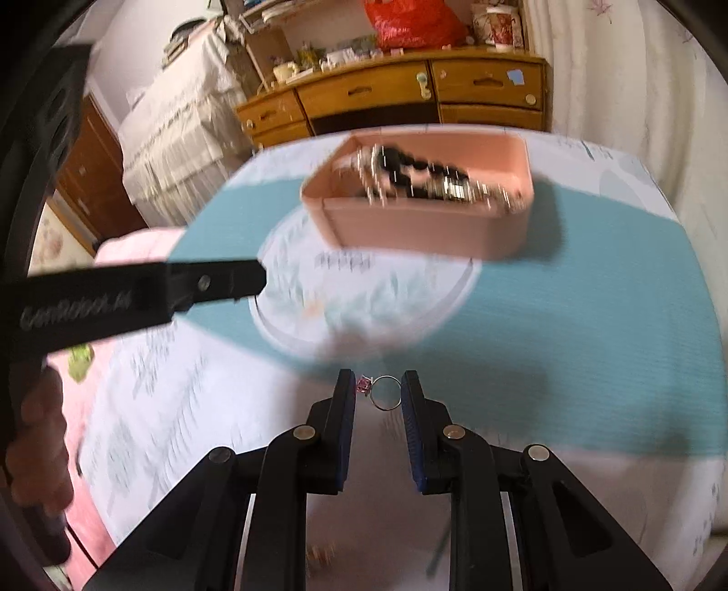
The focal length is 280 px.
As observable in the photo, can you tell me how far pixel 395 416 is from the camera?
0.459 ft

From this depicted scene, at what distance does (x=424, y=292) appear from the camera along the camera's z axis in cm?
17.8

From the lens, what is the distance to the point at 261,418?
157mm

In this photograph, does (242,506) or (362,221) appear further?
(362,221)

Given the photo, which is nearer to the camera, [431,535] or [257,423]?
[431,535]

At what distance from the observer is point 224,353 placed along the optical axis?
195mm

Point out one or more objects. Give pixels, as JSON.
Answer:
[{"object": "pink-stone ring", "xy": [381, 392]}]

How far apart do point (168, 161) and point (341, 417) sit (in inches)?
68.98

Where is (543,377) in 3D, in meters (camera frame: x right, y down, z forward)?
(0.091, 0.035, 0.128)

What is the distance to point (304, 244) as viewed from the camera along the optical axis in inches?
9.39

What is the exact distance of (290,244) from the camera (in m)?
0.244

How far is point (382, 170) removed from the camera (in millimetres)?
183

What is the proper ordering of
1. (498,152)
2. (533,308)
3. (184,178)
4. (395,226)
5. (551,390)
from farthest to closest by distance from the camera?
(184,178), (498,152), (395,226), (533,308), (551,390)

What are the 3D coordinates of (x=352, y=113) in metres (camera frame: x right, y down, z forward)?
(-0.085, -0.762, 0.876)

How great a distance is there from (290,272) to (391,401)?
137 mm

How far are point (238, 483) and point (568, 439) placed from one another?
145 millimetres

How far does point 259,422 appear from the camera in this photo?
0.156 m

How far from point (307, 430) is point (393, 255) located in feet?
0.498
